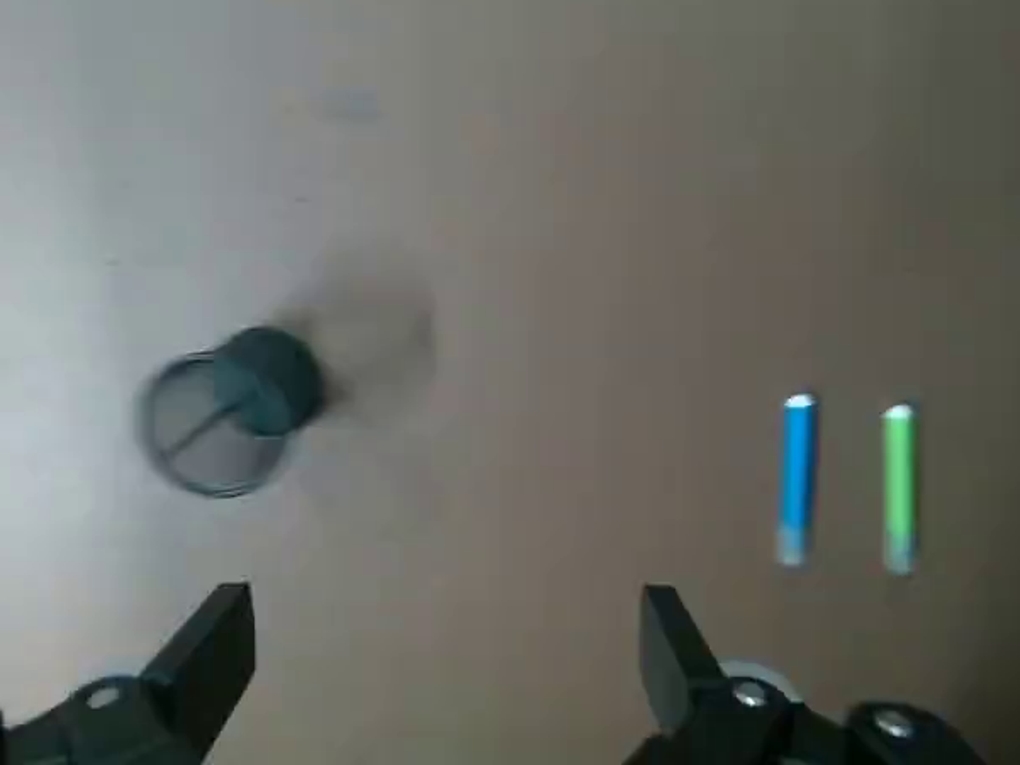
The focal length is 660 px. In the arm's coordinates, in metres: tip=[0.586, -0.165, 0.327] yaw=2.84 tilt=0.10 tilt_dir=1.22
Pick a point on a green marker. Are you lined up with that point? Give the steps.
Green marker: pixel (898, 418)
Spot straight below the gripper: (479, 340)
Gap right in the image ~ 0.308 m
Gap up in the image ~ -0.059 m
Image right, in the arm's axes = (cos(yaw), sin(yaw)) = (cos(2.84), sin(2.84)) = (-0.955, 0.297)
Image up, in the arm's axes = (-sin(yaw), cos(yaw)) = (-0.297, -0.955)
Move = gap right * image right + gap up * image up = 0.308 * (-0.955, 0.297) + (-0.059) * (-0.297, -0.955) = (-0.277, 0.148) m
Goal = tip + move = (0.586, -0.165) + (-0.277, 0.148) = (0.309, -0.017) m
Length of the move = sqrt((-0.277)**2 + 0.148**2) = 0.314 m
Lined up (within 0.02 m)? 0.314 >= 0.02, so no
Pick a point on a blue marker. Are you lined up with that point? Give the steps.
Blue marker: pixel (800, 409)
Spot straight below the gripper: (479, 340)
Gap right in the image ~ 0.233 m
Gap up in the image ~ -0.052 m
Image right, in the arm's axes = (cos(yaw), sin(yaw)) = (cos(2.84), sin(2.84)) = (-0.955, 0.297)
Image up, in the arm's axes = (-sin(yaw), cos(yaw)) = (-0.297, -0.955)
Move = gap right * image right + gap up * image up = 0.233 * (-0.955, 0.297) + (-0.052) * (-0.297, -0.955) = (-0.207, 0.119) m
Goal = tip + move = (0.586, -0.165) + (-0.207, 0.119) = (0.379, -0.046) m
Length of the move = sqrt((-0.207)**2 + 0.119**2) = 0.239 m
Lined up (within 0.02 m)? 0.239 >= 0.02, so no
